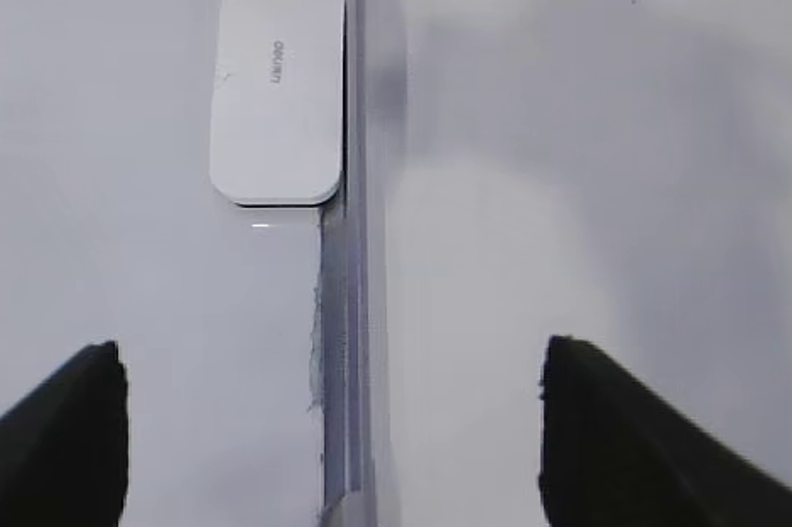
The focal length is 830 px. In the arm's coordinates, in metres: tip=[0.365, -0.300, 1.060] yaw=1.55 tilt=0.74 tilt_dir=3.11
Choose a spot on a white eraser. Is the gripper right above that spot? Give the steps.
White eraser: at (276, 108)
Going straight down, the gripper lands at: (311, 458)
Gap right in the image ≈ -0.017 m
Gap up in the image ≈ 0.156 m
Image right, in the arm's axes = (cos(yaw), sin(yaw)) = (cos(1.55), sin(1.55)) = (0.021, 1.000)
Image up, in the arm's axes = (-sin(yaw), cos(yaw)) = (-1.000, 0.021)
Move = gap right × image right + gap up × image up = -0.017 × (0.021, 1.000) + 0.156 × (-1.000, 0.021) = (-0.156, -0.014) m
Goal = tip + move = (0.365, -0.300) + (-0.156, -0.014) = (0.209, -0.314) m
Distance to move = √((-0.156)² + (-0.014)²) = 0.157 m
Lined up (within 0.02 m)? 0.157 ≥ 0.02, so no
